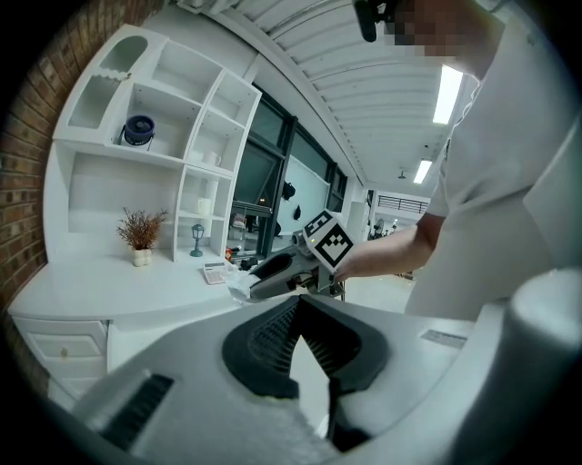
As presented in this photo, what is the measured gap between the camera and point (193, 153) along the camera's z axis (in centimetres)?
70.9

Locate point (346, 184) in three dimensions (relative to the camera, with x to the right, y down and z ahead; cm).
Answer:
(158.5, -137.3, 380.0)

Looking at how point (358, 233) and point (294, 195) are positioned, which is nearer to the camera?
point (294, 195)

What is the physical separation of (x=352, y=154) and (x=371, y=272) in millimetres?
3423

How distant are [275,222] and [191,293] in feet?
5.063

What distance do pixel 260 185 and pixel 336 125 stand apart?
1732 millimetres

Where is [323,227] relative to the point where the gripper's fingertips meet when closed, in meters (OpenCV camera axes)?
(0.037, -0.059, 0.093)

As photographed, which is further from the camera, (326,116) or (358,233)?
(358,233)

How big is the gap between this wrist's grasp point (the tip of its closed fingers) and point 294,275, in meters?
0.102

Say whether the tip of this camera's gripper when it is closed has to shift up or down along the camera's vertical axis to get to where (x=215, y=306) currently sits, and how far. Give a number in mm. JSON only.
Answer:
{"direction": "down", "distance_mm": 264}

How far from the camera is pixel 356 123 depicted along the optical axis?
187.1 cm

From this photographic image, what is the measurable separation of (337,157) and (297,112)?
1.532 m

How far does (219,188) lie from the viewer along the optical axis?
33.36 inches

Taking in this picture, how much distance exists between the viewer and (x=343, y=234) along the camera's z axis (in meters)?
0.203

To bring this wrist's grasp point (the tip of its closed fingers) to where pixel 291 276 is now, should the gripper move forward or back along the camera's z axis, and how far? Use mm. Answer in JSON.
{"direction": "forward", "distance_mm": 100}

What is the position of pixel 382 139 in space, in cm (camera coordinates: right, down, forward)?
(169.7, -175.4, 205.7)

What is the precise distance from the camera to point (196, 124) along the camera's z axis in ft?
1.676

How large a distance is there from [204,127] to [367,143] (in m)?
2.926

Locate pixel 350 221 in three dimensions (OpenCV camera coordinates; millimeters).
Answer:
(1613, -279, 3697)

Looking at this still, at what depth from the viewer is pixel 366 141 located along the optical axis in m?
2.290

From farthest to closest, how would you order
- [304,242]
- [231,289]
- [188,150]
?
[188,150] → [304,242] → [231,289]

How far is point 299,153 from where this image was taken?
7.134ft

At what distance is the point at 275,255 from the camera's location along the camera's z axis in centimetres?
26.8

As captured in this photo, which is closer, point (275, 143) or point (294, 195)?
point (275, 143)

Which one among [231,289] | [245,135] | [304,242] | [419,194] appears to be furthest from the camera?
[419,194]

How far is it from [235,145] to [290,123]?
1503 mm

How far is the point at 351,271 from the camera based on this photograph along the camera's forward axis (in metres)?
0.261
